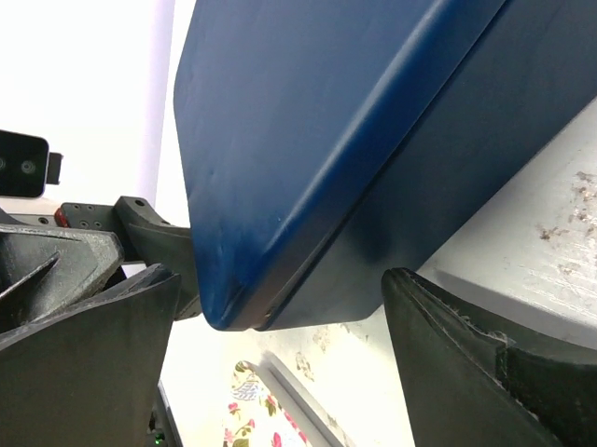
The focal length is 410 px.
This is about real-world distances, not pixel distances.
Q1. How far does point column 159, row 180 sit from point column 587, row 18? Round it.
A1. 60 cm

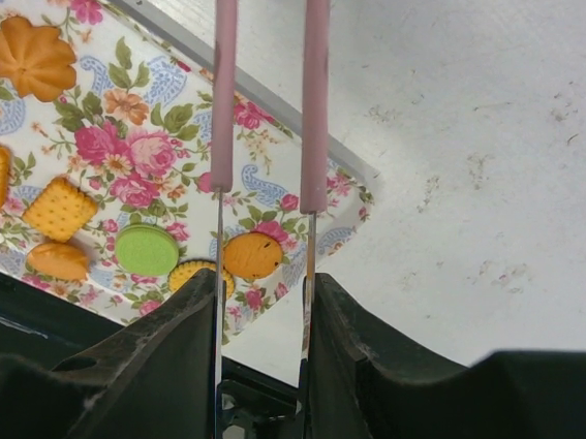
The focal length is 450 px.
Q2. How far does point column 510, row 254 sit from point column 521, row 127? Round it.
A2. 11 cm

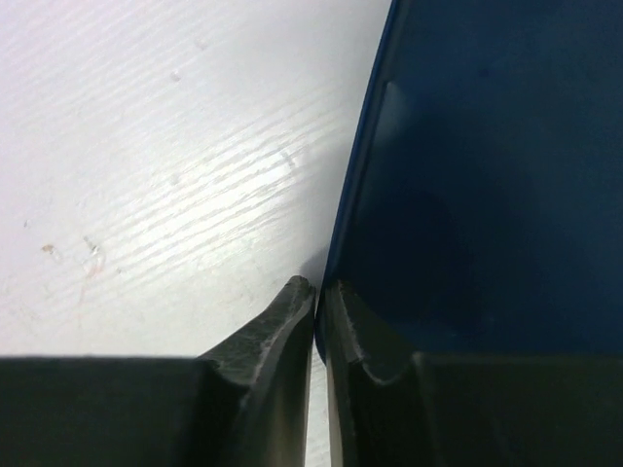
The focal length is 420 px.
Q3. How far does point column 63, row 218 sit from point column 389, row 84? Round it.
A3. 12 cm

